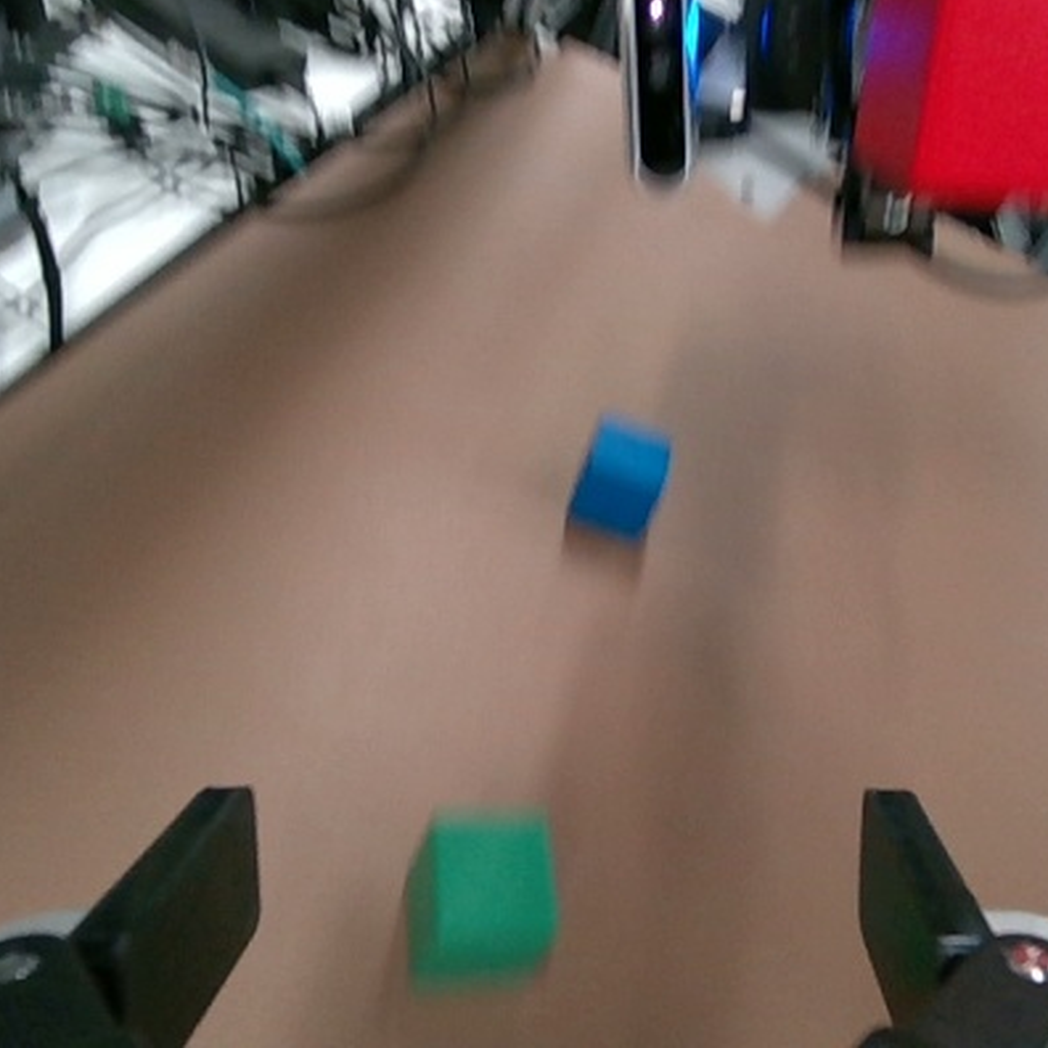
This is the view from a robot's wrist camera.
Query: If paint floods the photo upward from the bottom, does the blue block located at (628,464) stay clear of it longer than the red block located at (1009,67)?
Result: no
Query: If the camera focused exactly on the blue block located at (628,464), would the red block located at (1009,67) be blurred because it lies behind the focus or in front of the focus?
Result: in front of the focus
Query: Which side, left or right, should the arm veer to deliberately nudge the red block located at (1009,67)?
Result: right
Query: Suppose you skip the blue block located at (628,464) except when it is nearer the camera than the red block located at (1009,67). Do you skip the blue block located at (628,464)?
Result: yes
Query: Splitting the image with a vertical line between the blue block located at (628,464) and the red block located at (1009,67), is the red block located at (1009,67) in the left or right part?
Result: right
